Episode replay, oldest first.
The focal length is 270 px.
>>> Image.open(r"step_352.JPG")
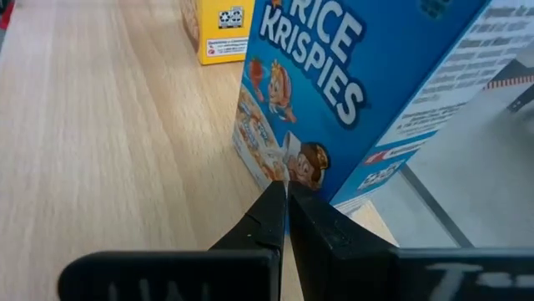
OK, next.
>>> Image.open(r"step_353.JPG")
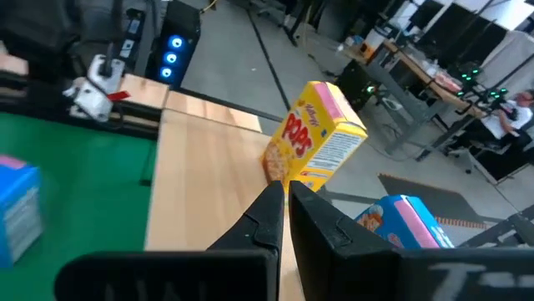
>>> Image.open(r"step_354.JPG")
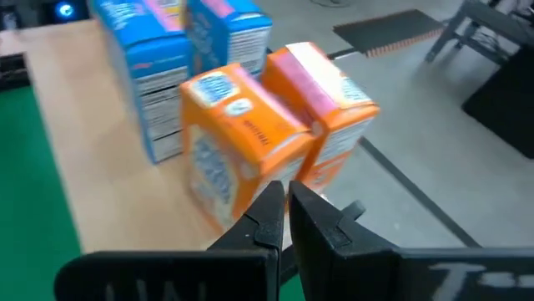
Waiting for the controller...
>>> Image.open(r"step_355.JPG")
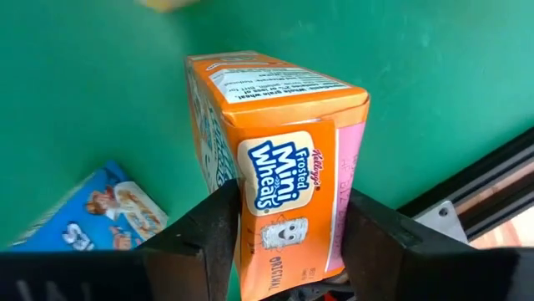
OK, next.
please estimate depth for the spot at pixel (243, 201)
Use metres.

about 0.078 meters

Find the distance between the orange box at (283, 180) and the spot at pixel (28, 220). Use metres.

about 0.270 meters

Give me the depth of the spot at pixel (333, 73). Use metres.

about 0.219 meters

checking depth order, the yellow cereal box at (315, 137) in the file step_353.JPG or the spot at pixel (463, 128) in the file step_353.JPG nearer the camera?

the yellow cereal box at (315, 137) in the file step_353.JPG

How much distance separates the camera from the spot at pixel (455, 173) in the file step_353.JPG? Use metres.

about 3.439 meters

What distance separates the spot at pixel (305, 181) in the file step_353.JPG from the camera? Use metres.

about 0.287 meters

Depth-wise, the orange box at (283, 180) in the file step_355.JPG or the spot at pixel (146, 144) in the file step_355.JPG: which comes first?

the orange box at (283, 180) in the file step_355.JPG

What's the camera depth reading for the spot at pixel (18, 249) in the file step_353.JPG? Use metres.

about 0.268 meters

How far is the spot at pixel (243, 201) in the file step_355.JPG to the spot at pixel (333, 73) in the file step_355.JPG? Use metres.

about 0.172 meters

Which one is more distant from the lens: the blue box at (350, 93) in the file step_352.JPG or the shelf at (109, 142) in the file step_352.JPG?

the shelf

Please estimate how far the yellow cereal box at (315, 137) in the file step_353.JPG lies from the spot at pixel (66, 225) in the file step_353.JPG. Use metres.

about 0.313 meters

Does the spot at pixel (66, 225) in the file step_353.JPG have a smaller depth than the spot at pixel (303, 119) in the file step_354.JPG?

no

